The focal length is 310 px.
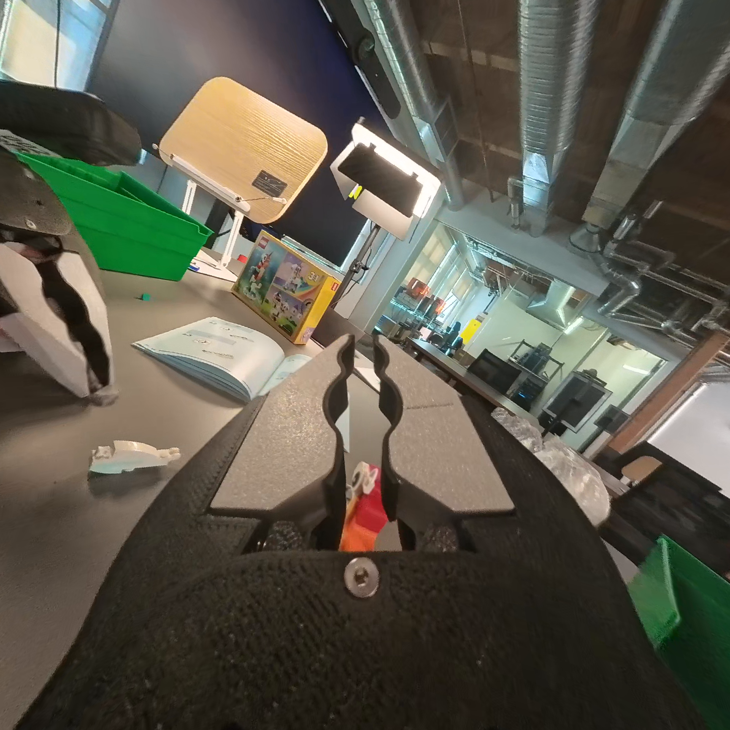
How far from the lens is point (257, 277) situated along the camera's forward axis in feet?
1.984

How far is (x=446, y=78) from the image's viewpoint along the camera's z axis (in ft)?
10.761

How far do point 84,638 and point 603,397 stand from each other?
2.247 m

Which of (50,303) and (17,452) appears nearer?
(17,452)

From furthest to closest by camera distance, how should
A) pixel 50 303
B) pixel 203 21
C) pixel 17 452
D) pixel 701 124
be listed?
pixel 701 124, pixel 203 21, pixel 50 303, pixel 17 452

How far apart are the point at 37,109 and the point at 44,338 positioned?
0.413 feet

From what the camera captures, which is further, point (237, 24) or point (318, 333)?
point (237, 24)

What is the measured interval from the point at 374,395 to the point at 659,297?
5656 mm

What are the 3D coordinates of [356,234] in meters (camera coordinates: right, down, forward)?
(-0.072, -1.055, 2.466)

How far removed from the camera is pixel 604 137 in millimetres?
3117

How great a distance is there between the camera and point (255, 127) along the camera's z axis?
0.658 meters

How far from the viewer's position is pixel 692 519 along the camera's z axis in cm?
145.0

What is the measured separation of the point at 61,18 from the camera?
70.24 inches

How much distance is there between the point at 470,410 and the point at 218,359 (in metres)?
0.304

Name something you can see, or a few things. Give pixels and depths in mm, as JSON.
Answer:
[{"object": "yellow lego box", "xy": [288, 292], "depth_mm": 573}, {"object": "green bin", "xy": [130, 221], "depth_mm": 381}, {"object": "wooden book stand", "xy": [245, 146], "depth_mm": 655}, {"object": "open instruction booklet", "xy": [221, 359], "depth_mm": 332}]

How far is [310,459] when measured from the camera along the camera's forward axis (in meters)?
0.075

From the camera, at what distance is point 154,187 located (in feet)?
8.383

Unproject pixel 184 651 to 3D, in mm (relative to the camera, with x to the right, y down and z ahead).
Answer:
(-25, 40, 43)
